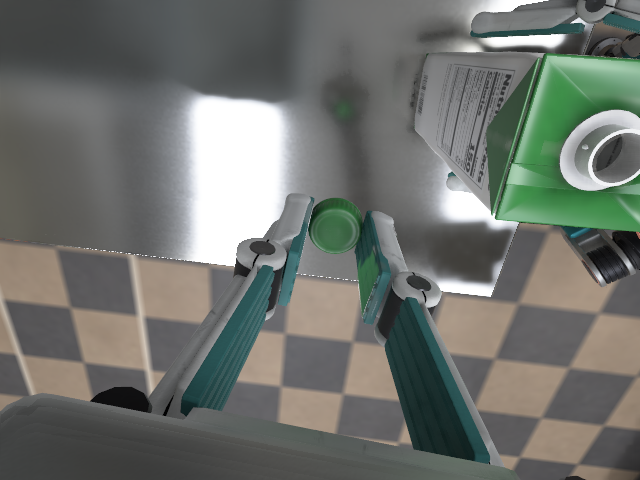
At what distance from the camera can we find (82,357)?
1715 millimetres

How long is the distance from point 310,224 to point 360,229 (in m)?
0.024

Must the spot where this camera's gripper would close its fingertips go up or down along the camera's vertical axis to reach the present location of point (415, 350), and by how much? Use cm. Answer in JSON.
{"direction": "down", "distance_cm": 3.2}

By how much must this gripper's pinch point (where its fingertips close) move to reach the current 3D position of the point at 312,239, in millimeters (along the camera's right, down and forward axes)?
(-10, -1, 10)

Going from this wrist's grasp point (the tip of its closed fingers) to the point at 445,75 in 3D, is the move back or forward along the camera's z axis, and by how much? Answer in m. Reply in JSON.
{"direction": "forward", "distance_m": 0.087}

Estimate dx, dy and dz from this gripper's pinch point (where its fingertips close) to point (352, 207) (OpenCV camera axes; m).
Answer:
(0.009, -0.016, 0.007)

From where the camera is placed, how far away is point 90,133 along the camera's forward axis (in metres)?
0.383

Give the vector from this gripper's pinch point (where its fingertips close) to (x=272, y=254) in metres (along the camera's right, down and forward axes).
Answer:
(-0.022, 0.004, -0.048)

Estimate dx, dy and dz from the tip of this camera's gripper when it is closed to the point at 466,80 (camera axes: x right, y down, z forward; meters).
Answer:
(0.077, -0.092, 0.042)

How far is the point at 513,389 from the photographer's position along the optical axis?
165.1 centimetres

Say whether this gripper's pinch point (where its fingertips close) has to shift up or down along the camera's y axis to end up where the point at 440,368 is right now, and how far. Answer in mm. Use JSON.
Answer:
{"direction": "down", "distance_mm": 32}

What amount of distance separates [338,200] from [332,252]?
26 millimetres

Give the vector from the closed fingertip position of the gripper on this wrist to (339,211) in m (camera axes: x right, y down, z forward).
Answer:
(0.002, -0.014, 0.003)

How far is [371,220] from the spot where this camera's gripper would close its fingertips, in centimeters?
2.0

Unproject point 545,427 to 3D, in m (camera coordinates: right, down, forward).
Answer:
(1.052, 0.874, 1.746)

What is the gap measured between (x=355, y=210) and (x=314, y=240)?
0.081ft

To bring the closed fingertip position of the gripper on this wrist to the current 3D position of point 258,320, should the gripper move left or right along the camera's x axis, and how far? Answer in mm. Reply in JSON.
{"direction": "left", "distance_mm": 26}

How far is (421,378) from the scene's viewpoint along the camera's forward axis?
0.102m

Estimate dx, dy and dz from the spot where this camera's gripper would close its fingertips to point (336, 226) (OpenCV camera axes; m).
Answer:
(0.001, -0.007, 0.006)

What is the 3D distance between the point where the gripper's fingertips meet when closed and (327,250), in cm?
1.4
